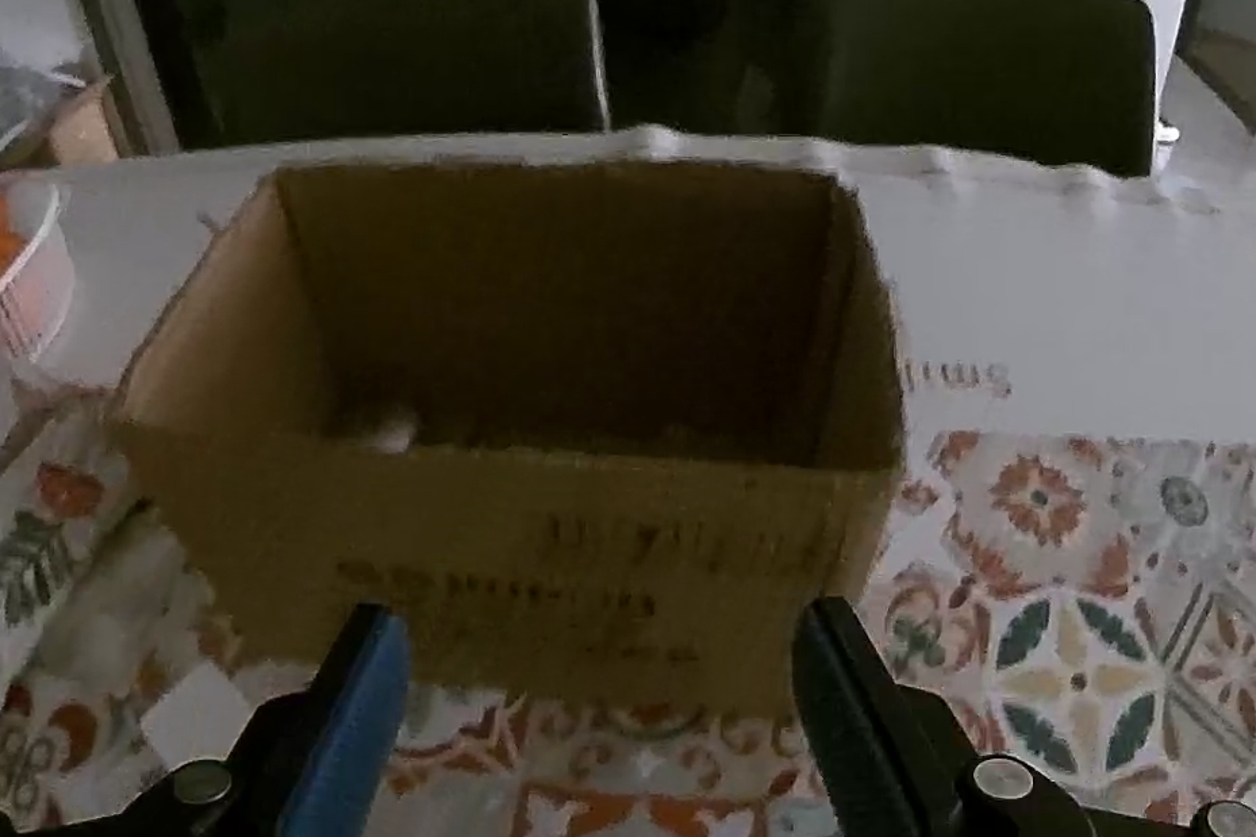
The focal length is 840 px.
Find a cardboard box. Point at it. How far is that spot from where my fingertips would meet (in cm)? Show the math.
Where the fingertips would meet: at (603, 633), depth: about 12.9 cm
Cardboard box: at (640, 384), depth: about 37.7 cm
Forward = object depth - fingertip depth = 37.7 - 12.9 = 24.8 cm
Right of the fingertips: about 1.8 cm
Down from the fingertips: about -4.5 cm
Distance = sqrt(forward^2 + right^2 + down^2) = sqrt(24.8^2 + 1.8^2 + (-4.5)^2) = 25.3 cm
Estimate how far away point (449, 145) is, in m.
0.634
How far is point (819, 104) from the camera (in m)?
0.754
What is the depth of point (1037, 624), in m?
0.320
